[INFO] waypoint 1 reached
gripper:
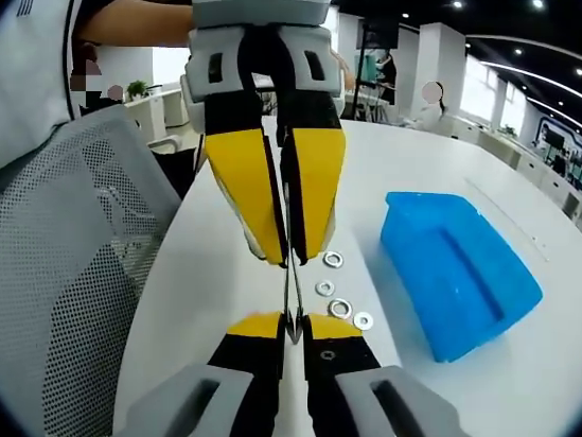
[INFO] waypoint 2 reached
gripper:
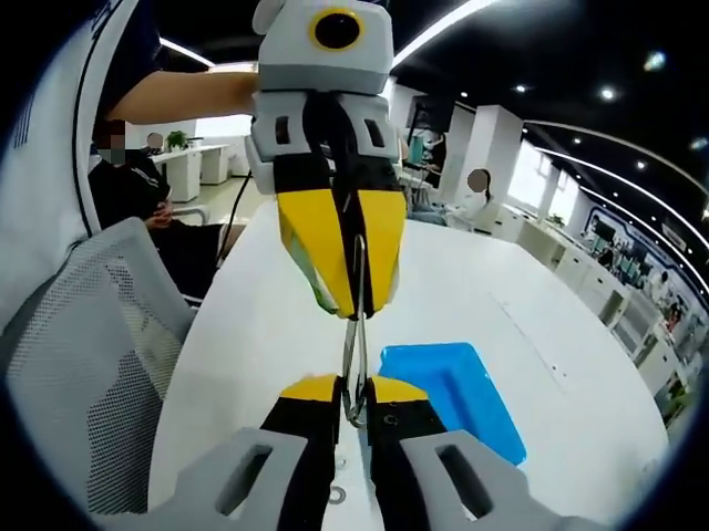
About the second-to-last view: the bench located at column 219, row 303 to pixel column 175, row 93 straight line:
4.1m.
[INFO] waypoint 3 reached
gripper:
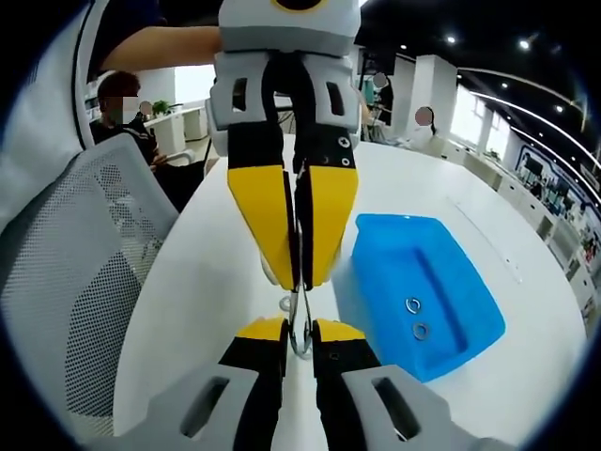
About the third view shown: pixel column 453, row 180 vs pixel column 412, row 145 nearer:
Pixel column 453, row 180.
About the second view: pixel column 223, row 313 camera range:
0.3m.
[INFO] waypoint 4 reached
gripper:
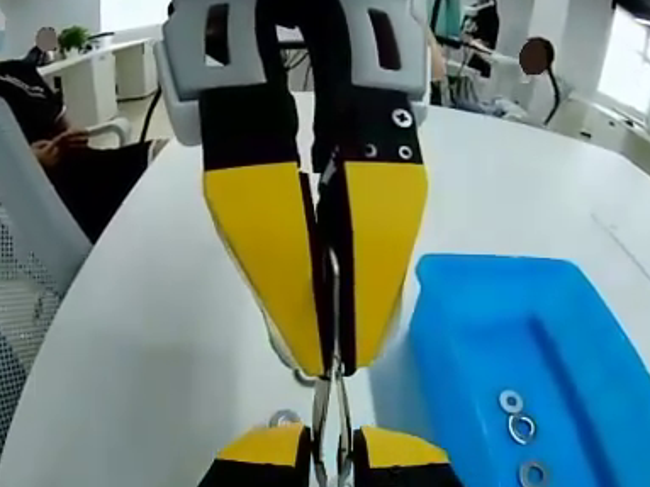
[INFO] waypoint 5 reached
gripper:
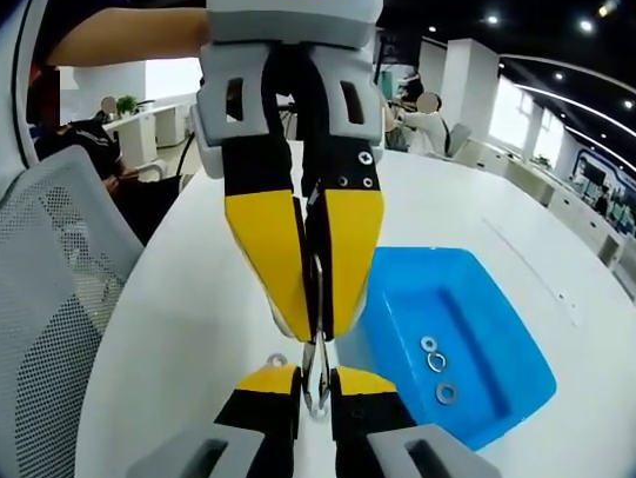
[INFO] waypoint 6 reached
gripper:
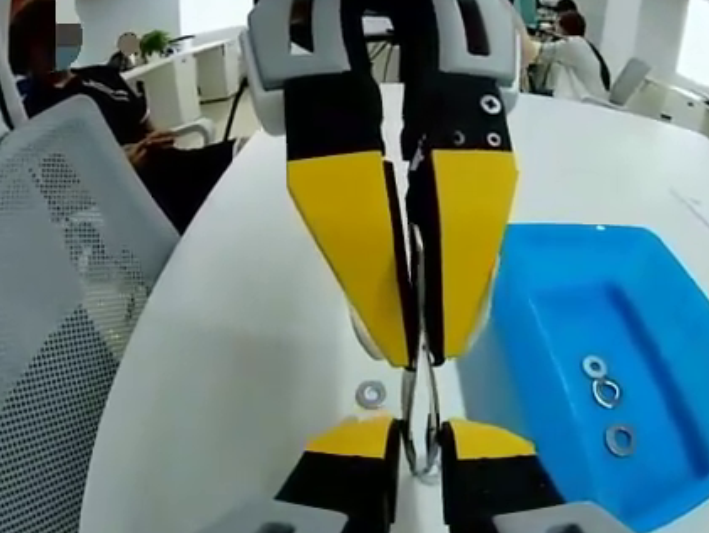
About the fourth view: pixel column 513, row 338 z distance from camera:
0.2m.
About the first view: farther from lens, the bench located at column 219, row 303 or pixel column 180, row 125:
Pixel column 180, row 125.
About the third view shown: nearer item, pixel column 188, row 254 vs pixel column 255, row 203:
Pixel column 255, row 203.
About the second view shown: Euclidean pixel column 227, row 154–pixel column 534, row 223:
4.9m.
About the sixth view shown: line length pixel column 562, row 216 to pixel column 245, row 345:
0.3m.
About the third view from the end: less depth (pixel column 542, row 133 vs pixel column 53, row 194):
Pixel column 53, row 194.
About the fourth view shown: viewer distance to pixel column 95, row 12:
3.1m.
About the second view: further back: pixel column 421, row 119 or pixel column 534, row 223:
Pixel column 534, row 223.
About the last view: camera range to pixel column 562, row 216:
0.3m.
